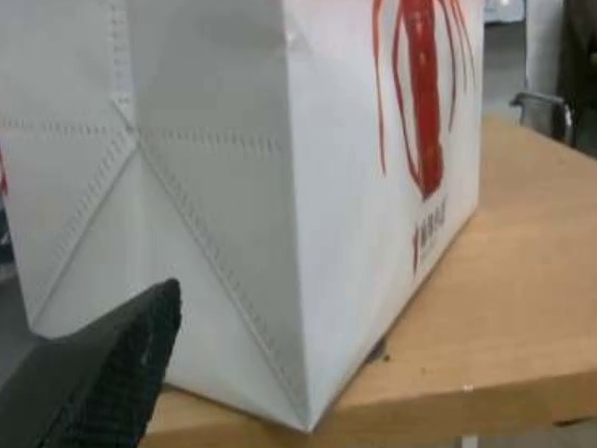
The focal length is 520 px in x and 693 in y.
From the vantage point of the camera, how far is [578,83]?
1508mm

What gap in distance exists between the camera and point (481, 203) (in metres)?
0.43

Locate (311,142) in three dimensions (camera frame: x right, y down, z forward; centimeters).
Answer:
(0.6, -2.3, 20.0)

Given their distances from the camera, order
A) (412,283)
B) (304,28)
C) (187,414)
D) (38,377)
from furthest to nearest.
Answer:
1. (412,283)
2. (187,414)
3. (304,28)
4. (38,377)

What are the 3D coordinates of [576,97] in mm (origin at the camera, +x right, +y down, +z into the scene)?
(835, -286, 1511)

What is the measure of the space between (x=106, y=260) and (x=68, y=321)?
51 mm

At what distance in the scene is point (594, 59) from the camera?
4.725 ft

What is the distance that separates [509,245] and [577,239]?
0.161 feet

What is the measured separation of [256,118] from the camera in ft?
0.65

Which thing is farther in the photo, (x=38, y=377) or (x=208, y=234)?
(x=208, y=234)

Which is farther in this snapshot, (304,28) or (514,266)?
(514,266)

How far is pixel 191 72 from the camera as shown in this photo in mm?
212

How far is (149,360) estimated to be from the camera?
107 mm

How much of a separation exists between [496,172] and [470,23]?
0.18 m

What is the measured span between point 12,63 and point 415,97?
0.20 meters

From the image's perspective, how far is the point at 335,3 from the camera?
0.682 feet

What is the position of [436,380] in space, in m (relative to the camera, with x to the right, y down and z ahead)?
(0.063, 0.054, 0.230)

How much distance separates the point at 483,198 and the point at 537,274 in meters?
0.15

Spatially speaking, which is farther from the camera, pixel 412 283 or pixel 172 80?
pixel 412 283

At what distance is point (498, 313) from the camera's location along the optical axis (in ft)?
0.90

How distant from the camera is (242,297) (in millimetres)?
220

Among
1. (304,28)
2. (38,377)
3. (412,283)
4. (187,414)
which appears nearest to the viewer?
(38,377)

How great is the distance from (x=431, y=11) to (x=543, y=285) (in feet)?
0.45
